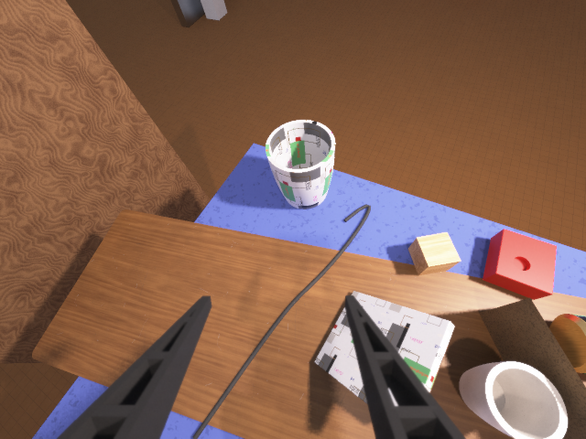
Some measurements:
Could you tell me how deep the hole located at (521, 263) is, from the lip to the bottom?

7 mm

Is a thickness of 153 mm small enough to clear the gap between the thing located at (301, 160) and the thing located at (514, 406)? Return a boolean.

True

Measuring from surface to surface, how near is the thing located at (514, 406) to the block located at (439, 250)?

99 mm

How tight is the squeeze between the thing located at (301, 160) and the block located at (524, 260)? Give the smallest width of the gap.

217 mm

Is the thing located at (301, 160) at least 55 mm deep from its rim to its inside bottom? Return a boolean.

True

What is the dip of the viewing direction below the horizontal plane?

61°

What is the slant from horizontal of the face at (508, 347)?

90°

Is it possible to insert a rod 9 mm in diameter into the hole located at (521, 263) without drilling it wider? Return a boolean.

True

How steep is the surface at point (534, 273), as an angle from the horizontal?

1°

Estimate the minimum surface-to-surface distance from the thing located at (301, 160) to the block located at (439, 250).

129 mm

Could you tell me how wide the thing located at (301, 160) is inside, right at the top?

78 mm

